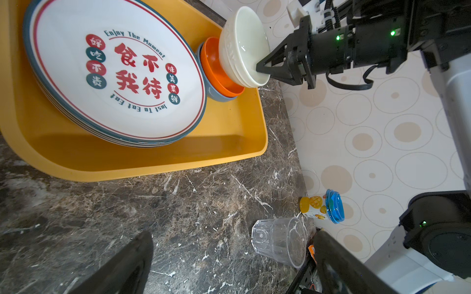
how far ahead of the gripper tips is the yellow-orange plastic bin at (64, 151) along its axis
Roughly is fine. 99 millimetres
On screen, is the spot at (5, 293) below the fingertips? yes
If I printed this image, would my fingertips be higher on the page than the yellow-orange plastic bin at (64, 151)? no
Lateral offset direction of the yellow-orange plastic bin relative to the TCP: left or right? left
